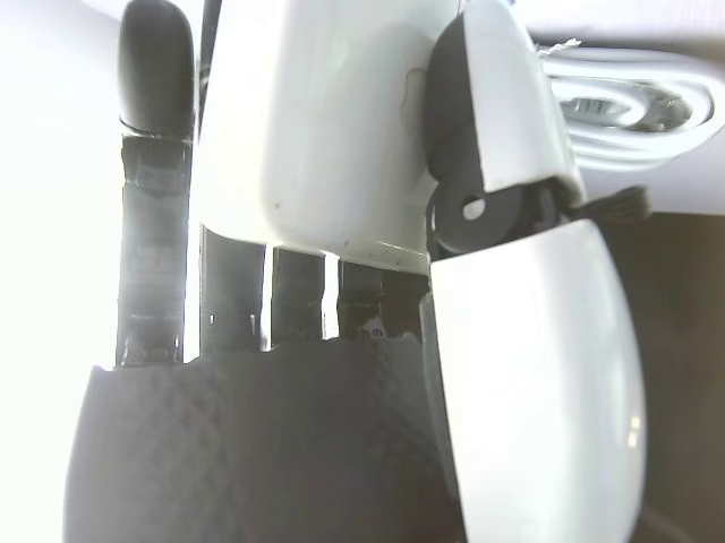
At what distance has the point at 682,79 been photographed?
0.508ft

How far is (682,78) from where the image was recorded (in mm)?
154

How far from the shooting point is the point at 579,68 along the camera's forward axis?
161mm

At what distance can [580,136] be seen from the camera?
189 millimetres

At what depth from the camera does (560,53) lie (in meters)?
0.162

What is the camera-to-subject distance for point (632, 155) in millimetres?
190

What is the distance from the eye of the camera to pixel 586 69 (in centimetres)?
16.0
